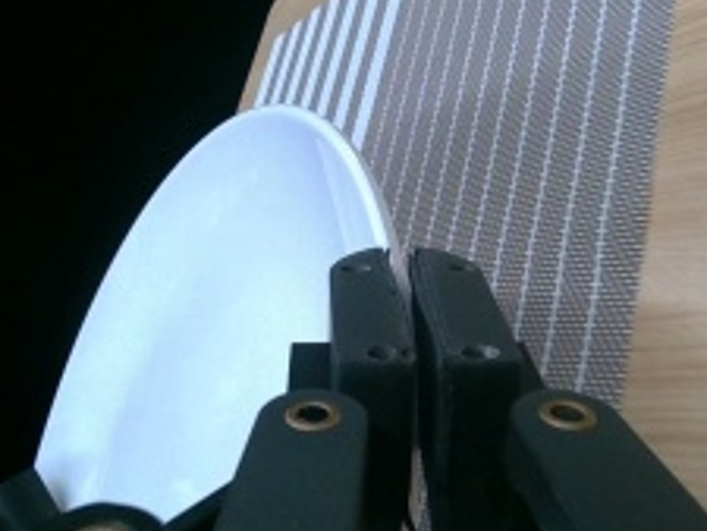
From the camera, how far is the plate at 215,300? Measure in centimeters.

About 22.5 cm.

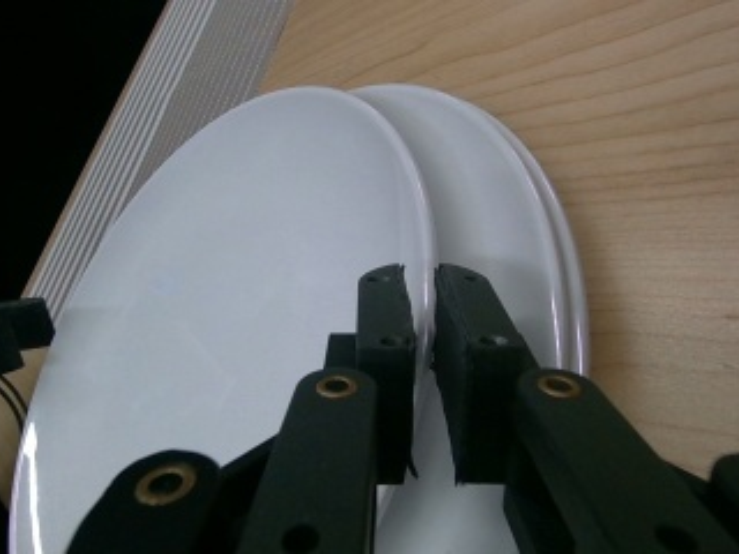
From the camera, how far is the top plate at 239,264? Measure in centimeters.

About 19.8 cm.

